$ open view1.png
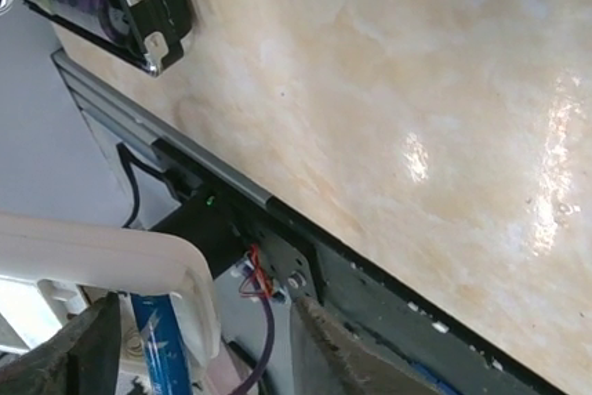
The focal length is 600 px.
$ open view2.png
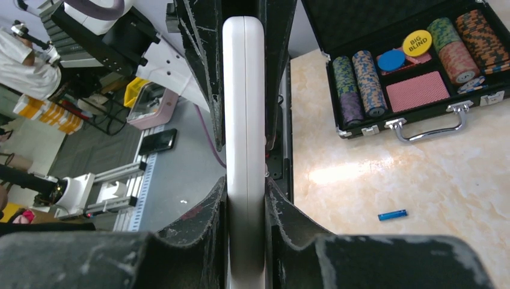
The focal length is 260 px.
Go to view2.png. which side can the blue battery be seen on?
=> right
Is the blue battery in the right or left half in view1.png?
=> left
